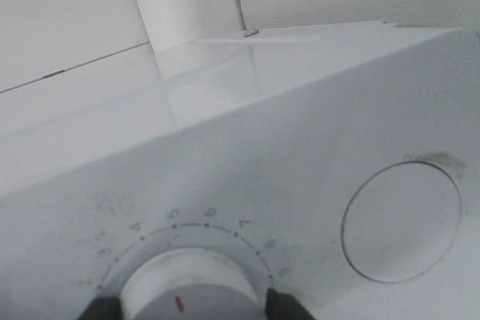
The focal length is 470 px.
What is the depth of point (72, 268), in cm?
12.1
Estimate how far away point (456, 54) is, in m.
0.123
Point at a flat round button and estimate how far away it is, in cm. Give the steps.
Position in the image: (402, 220)
Edges: (349, 263), (454, 180)
Span in the image = sqrt((454 - 349)^2 + (263 - 180)^2) = 134 px
True span: about 3.6 cm
Depth = focal length * true span / span in the image = 470 * 3.6 / 134 = 12.6 cm
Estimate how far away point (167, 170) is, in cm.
11.8
